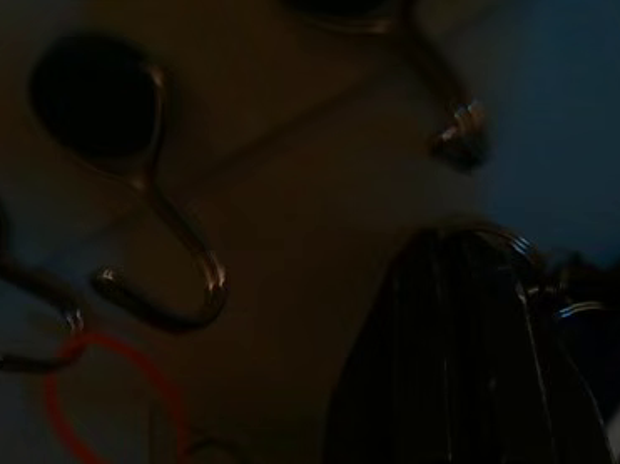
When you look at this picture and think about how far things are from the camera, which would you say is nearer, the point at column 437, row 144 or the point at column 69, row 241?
the point at column 437, row 144
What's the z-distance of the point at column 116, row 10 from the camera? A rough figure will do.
0.09m
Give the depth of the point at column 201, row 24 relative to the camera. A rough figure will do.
0.09m
